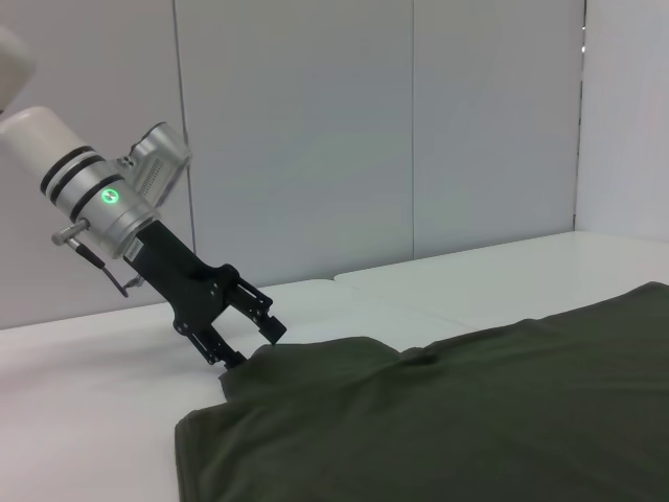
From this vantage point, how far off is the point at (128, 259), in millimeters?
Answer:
577 millimeters
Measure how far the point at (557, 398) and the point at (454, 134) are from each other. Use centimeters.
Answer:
67 centimeters
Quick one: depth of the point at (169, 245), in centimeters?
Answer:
58 centimeters
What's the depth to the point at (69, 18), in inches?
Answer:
30 inches
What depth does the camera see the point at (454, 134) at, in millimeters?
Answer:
1100 millimeters
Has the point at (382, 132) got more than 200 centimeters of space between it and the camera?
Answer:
No
